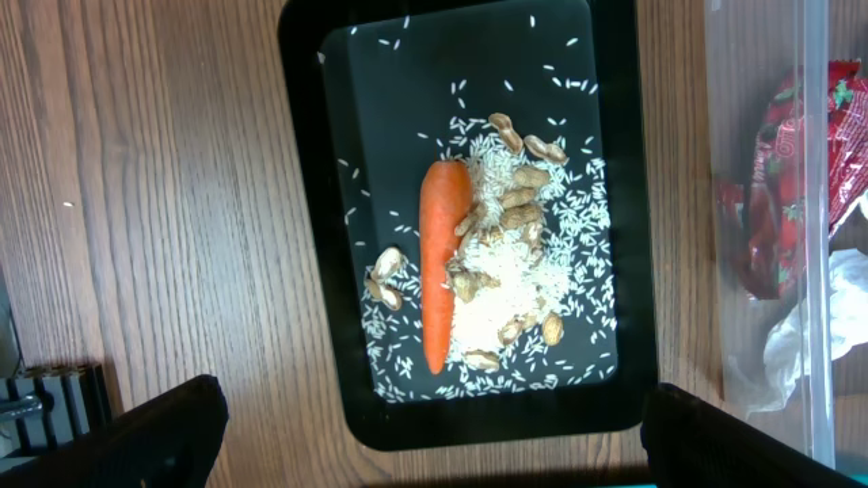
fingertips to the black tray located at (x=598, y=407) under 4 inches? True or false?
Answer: false
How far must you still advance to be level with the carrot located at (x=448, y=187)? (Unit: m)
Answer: 0.17 meters
